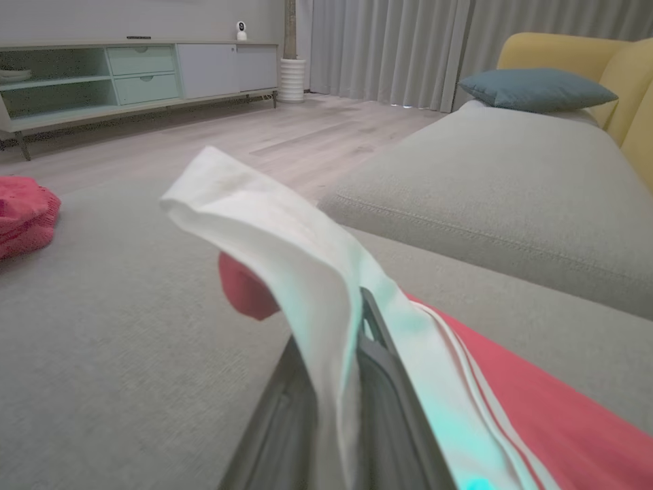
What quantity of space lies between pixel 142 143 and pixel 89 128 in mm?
564

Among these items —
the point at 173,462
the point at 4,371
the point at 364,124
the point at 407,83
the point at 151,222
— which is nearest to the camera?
the point at 173,462

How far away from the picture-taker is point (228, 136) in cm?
214.7

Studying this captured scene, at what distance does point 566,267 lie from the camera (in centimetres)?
40.6

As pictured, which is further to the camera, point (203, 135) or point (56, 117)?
point (203, 135)

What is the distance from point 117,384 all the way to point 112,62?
223.9cm

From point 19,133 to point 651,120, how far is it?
2.49 meters

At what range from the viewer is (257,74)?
9.145ft

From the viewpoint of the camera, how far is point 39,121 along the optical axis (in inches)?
65.66

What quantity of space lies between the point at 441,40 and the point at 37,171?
10.575ft

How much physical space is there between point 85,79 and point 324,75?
8.541 ft

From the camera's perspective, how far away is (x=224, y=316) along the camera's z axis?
0.737 feet

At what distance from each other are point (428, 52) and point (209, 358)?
3.71 metres

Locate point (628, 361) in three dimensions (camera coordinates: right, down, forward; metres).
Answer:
(0.199, 0.076, 0.204)

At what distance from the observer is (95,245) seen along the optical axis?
30.7cm

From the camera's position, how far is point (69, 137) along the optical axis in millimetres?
2035

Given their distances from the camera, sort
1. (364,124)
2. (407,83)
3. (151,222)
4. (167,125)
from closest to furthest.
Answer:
1. (151,222)
2. (167,125)
3. (364,124)
4. (407,83)

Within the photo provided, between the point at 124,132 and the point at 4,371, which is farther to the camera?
the point at 124,132

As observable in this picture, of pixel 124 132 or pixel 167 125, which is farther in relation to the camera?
pixel 167 125

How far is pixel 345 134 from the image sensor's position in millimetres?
2348

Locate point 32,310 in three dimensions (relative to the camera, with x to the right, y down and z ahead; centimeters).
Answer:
(-20.3, 4.5, 22.9)

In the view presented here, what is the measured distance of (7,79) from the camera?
159.2 centimetres

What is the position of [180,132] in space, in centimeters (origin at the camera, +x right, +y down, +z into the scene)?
(-92.6, -71.2, 221.0)
